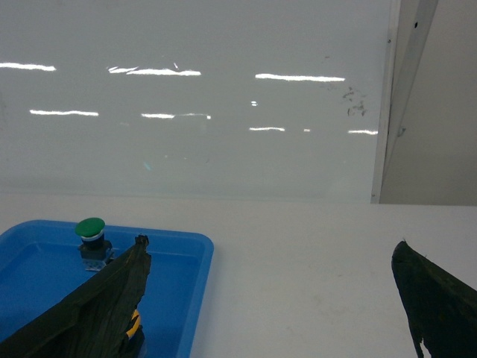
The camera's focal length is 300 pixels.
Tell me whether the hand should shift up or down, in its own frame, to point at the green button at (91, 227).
down

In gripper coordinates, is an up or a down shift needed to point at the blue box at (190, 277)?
down

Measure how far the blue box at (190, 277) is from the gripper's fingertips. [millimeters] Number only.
357

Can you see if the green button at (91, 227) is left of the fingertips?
Yes.

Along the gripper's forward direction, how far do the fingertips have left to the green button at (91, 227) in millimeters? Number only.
237

